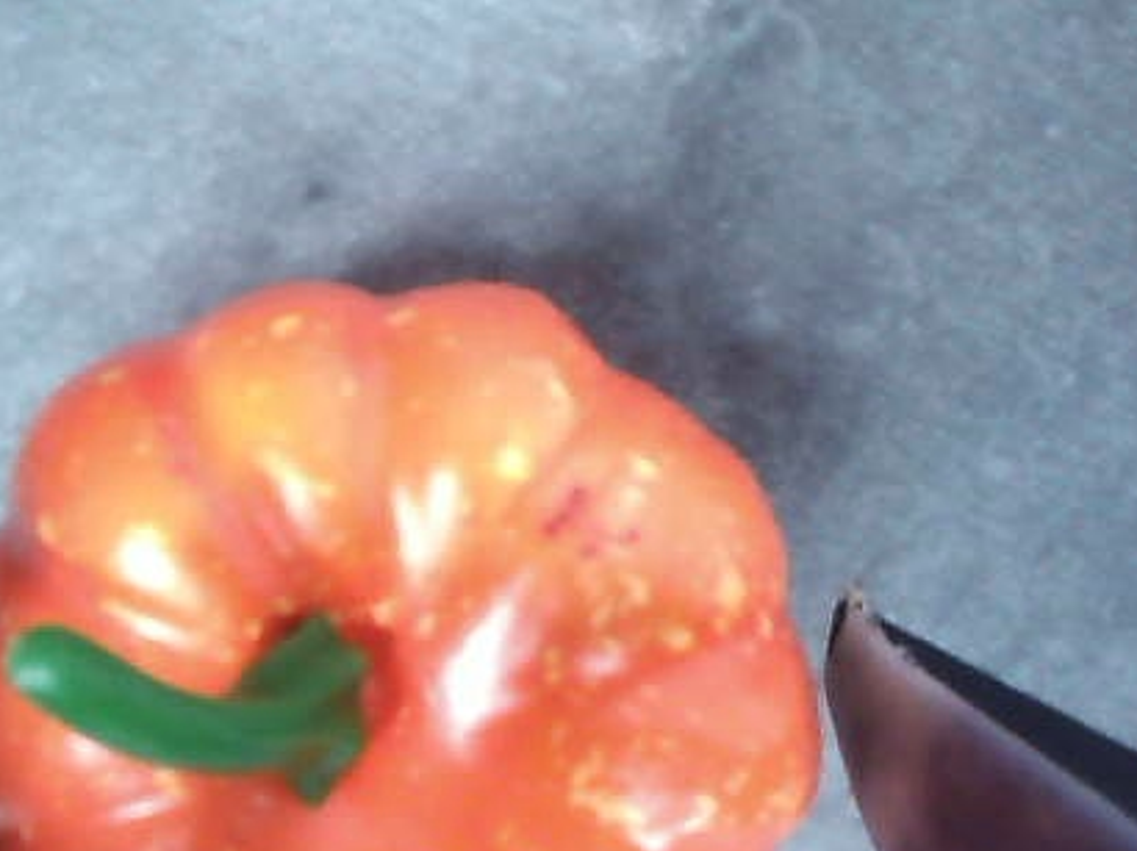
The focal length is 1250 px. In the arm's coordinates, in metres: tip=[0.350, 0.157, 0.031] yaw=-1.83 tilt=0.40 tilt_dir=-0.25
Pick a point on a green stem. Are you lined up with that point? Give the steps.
Green stem: pixel (192, 708)
Where the gripper would land: (395, 633)
Offset right in the image ≈ -0.014 m
Offset up in the image ≈ 0.002 m
Image right, in the arm's axes = (cos(yaw), sin(yaw)) = (cos(-1.83), sin(-1.83)) = (-0.256, -0.967)
Image up, in the arm's axes = (-sin(yaw), cos(yaw)) = (0.967, -0.256)
Move = offset right × image right + offset up × image up = -0.014 × (-0.256, -0.967) + 0.002 × (0.967, -0.256) = (0.006, 0.013) m
Target = tip + move = (0.350, 0.157) + (0.006, 0.013) = (0.356, 0.170) m
Length of the move = √(0.006² + 0.013²) = 0.014 m
Lined up (within 0.02 m)? 0.014 < 0.02, so yes
